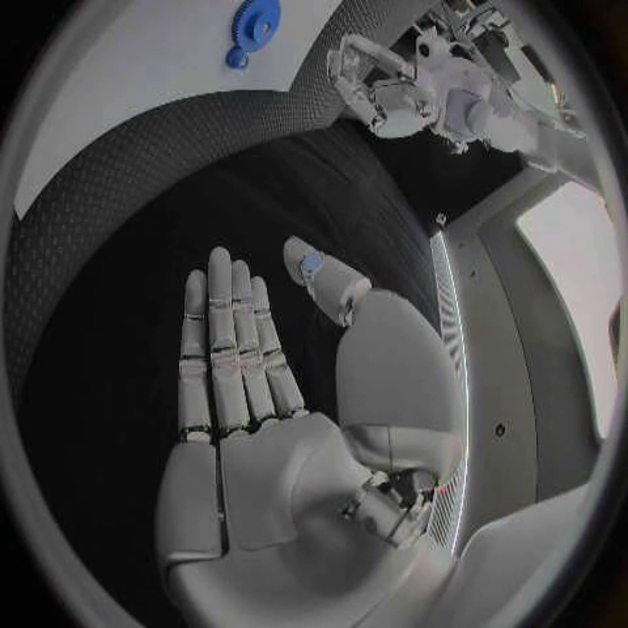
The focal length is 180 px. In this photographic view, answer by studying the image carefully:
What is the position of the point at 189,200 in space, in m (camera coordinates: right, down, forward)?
(-0.166, -0.120, 0.186)

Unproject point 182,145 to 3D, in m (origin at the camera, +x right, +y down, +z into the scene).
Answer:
(-0.153, -0.157, 0.138)

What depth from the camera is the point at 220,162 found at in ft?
0.743

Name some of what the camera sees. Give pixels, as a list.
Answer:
- gear (255, 21)

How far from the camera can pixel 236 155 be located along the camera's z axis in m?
0.252

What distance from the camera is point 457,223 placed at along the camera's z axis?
2.056 meters

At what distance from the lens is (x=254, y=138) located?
25.9cm

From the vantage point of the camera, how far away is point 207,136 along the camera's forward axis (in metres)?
0.164

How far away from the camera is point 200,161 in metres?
0.187

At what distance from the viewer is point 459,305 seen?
154.2 centimetres

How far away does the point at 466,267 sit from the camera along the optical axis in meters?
1.634
